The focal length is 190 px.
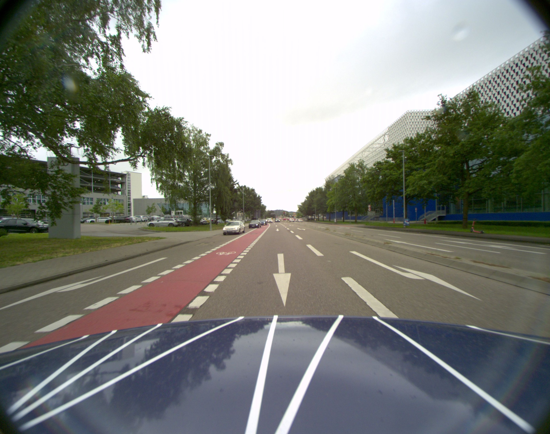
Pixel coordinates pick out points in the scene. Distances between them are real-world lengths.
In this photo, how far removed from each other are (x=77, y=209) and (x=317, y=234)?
18.3 m

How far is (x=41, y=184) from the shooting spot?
10.6 meters

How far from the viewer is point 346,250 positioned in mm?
9210

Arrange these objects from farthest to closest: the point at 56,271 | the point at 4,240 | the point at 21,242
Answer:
1. the point at 4,240
2. the point at 21,242
3. the point at 56,271

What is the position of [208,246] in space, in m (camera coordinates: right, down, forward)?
(-4.36, 1.76, 12.48)

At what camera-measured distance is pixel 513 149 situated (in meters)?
16.3

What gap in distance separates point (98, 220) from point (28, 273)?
5611cm

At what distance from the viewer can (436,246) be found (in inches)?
403

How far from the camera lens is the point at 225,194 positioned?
30344 millimetres

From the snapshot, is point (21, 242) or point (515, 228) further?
point (515, 228)

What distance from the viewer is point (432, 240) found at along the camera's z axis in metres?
13.0

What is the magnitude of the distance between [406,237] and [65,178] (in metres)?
23.6

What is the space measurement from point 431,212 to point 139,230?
63.7 metres

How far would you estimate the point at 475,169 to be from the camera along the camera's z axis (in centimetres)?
2051

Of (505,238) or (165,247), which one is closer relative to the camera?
(165,247)

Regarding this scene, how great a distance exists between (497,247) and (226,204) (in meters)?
28.4

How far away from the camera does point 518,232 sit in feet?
55.0

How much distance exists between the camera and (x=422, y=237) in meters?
15.2

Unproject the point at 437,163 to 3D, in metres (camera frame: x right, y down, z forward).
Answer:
(17.28, -5.92, 20.64)

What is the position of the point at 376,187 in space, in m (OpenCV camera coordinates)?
(15.56, -4.97, 29.78)

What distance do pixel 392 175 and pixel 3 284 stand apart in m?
34.0

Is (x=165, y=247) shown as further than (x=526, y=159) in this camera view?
No

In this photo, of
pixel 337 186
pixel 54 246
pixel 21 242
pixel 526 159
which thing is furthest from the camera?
pixel 337 186
